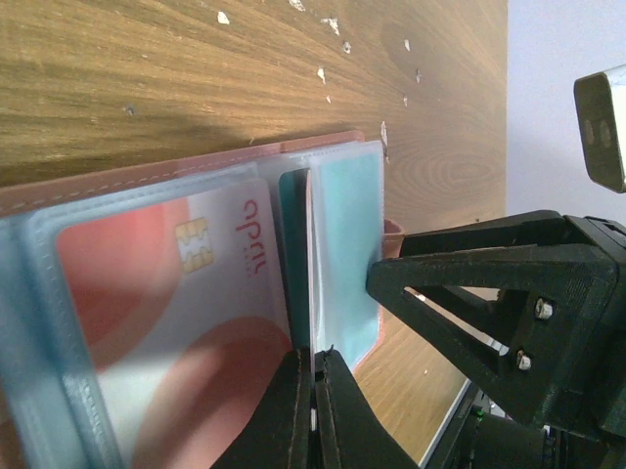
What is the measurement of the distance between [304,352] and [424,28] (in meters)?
0.23

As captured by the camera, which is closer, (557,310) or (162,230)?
(162,230)

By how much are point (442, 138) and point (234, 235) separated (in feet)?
0.74

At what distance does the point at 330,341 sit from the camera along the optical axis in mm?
141

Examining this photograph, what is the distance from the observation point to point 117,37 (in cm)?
8.3

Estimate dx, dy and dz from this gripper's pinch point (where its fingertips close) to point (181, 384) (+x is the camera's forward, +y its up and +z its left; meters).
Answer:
(-0.011, 0.002, 0.029)

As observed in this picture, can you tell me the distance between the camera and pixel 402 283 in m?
0.15

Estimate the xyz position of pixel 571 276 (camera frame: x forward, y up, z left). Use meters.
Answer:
(0.117, -0.012, -0.080)

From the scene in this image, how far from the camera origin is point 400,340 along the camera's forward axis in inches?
8.85

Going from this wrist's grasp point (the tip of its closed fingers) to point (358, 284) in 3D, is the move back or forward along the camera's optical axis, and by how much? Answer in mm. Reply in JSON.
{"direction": "forward", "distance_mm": 61}

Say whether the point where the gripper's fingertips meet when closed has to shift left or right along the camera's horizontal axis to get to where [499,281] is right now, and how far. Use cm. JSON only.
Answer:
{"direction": "right", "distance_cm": 6.3}

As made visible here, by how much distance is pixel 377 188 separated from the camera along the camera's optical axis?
0.511ft

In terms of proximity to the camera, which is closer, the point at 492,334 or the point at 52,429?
the point at 52,429

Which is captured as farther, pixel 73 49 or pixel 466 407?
pixel 466 407

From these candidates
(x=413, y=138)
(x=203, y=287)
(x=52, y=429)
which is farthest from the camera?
(x=413, y=138)

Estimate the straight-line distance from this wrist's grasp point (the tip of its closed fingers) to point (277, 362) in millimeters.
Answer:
20

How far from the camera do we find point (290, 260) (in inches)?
4.55

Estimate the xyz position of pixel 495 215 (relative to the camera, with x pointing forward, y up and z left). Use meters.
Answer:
(0.453, 0.027, -0.218)

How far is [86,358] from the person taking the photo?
6.7 cm

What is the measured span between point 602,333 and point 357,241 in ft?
0.28

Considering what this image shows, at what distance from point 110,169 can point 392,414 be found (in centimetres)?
20.1

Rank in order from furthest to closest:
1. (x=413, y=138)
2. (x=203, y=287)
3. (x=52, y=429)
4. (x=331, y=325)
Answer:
(x=413, y=138) > (x=331, y=325) > (x=203, y=287) > (x=52, y=429)

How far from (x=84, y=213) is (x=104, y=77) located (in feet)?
0.12

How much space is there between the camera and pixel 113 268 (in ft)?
0.23

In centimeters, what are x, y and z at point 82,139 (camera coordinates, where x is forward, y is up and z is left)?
(7.8, 2.1, 4.7)

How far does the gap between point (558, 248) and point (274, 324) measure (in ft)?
0.33

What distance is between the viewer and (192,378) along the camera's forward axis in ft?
0.28
